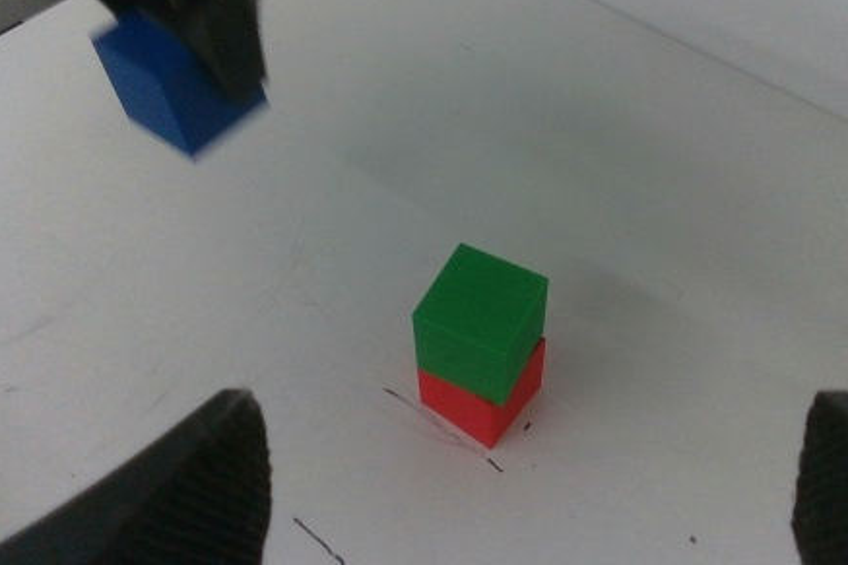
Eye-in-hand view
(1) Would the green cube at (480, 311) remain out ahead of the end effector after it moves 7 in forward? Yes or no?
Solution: yes
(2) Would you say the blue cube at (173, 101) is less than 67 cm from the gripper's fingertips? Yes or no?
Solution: yes
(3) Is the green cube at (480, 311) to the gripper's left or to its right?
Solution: left
